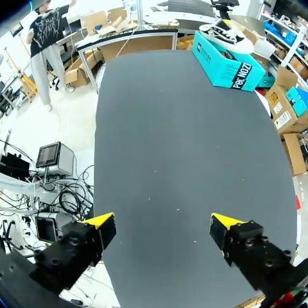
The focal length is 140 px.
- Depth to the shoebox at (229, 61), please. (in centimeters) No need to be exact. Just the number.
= 33
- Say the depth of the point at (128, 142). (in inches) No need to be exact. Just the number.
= 15
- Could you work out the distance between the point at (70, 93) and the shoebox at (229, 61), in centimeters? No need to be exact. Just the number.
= 202
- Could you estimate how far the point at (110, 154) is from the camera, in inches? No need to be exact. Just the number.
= 14
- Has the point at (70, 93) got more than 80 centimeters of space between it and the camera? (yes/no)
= Yes
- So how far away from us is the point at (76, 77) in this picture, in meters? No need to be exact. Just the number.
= 1.34
